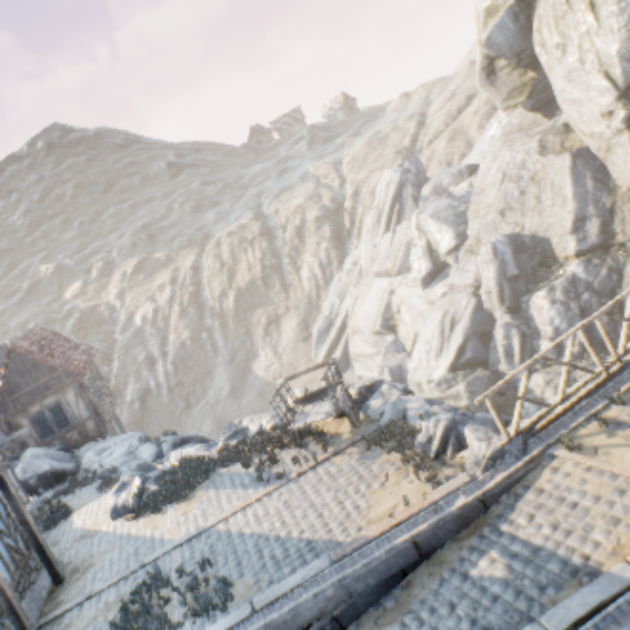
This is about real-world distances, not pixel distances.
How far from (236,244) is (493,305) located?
126 feet

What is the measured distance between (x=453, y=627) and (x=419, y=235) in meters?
33.0

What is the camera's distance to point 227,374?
53.3 metres

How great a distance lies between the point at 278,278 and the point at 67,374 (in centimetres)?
3414

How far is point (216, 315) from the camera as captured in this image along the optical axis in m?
59.9

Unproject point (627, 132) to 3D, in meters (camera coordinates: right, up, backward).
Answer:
(12.61, 7.76, -27.74)

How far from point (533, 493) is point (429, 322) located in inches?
1058

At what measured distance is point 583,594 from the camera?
29.6 feet

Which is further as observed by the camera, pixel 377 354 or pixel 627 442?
pixel 377 354

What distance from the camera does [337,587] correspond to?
11.4 m

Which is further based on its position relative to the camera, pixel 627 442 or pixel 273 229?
pixel 273 229

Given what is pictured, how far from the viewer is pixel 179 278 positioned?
69.1 meters

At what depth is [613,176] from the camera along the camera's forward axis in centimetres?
3092

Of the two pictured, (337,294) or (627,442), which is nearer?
(627,442)

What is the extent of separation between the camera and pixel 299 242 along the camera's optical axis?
62.2 metres

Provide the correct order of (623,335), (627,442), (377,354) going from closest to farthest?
(627,442) < (623,335) < (377,354)

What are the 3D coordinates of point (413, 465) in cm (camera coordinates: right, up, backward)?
(189, -304, -1357)

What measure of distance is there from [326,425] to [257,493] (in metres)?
3.10

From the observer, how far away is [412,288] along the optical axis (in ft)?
139

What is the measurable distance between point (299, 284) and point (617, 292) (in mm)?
31581

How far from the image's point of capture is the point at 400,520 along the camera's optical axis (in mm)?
12074

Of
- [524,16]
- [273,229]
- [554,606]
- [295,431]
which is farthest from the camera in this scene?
[273,229]

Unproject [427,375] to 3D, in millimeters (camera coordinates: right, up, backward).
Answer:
(5817, -3203, -36017)
